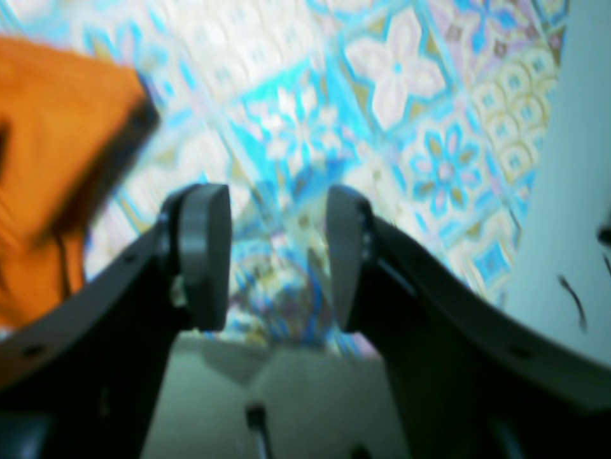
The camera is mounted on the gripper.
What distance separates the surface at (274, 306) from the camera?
25.0 centimeters.
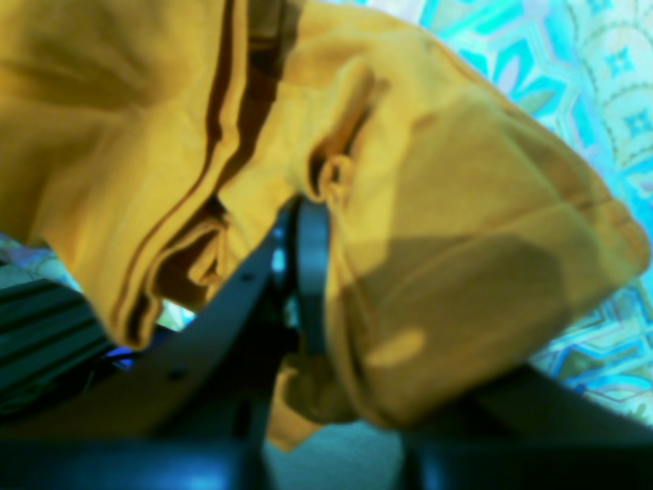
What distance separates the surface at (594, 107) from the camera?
17.2 centimeters.
